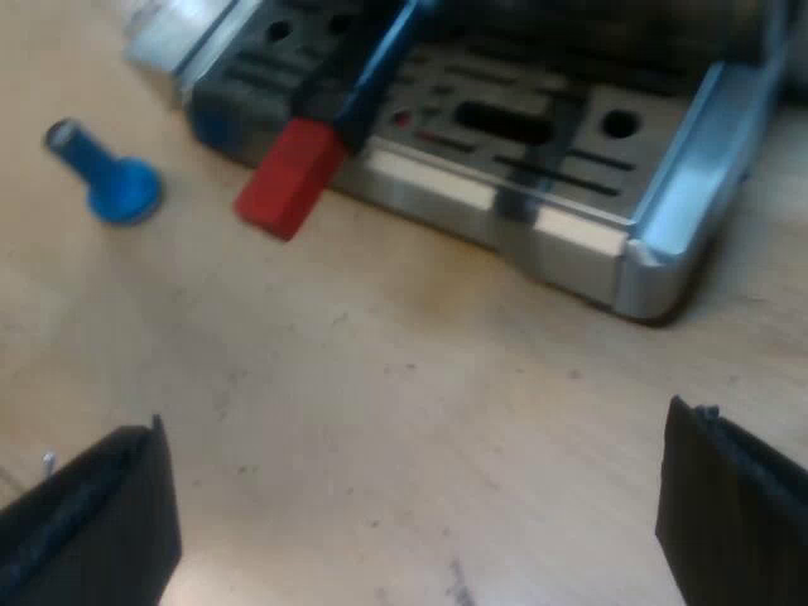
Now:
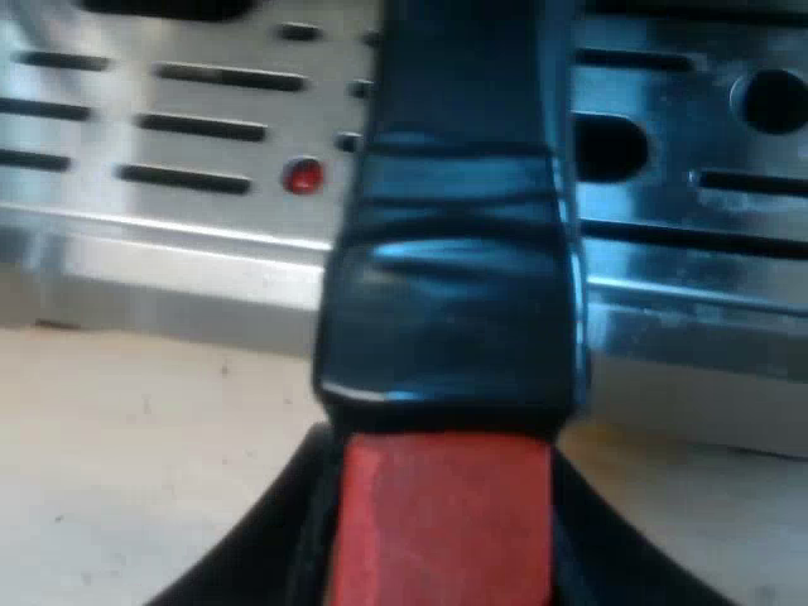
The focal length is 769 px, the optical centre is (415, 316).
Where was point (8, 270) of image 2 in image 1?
[278, 132]
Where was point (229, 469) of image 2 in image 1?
[345, 257]
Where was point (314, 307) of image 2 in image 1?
[395, 172]
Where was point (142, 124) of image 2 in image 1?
hidden
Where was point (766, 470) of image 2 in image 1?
[600, 318]
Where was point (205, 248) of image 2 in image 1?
hidden
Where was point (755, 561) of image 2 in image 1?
[574, 356]
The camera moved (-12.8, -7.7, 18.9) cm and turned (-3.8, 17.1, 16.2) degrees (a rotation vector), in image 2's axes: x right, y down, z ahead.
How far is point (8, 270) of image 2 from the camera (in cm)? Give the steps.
In image 1: (278, 132)
Lens distortion: small
With the camera's turn undone = (278, 132) rotated by (3.8, -17.1, -16.2) degrees = (-45, 140)
Parallax in y = 140 − 270 = -130 px
Pixels from centre = 140 − 316 = -176 px
Depth = (focal length × move down − pixels from centre × move ahead) ÷ parallax = (769 × (-7.7) − (-176) × 18.9) ÷ (-130) = (-5921.3 − (-3326.4)) ÷ (-130) = -2594.9 ÷ (-130) = 20.0 cm
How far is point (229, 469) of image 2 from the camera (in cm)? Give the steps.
In image 1: (345, 257)
Lens distortion: small
With the camera's turn undone = (345, 257) rotated by (3.8, -17.1, -16.2) degrees = (78, 257)
Parallax in y = 257 − 469 = -212 px
Pixels from centre = 257 − 316 = -59 px
Depth = (focal length × move down − pixels from centre × move ahead) ÷ parallax = (769 × (-7.7) − (-59) × 18.9) ÷ (-212) = (-5921.3 − (-1115.1)) ÷ (-212) = -4806.2 ÷ (-212) = 22.7 cm
